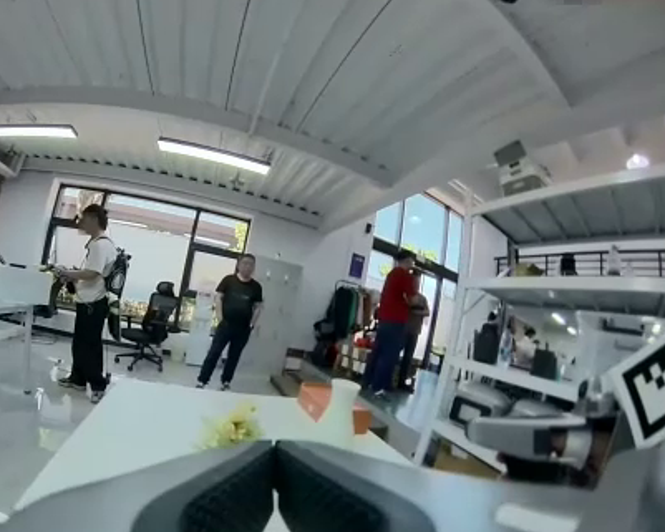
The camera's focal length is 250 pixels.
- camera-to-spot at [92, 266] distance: 1.3 meters
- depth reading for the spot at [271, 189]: 3.8 meters
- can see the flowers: yes
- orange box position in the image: [315, 398]
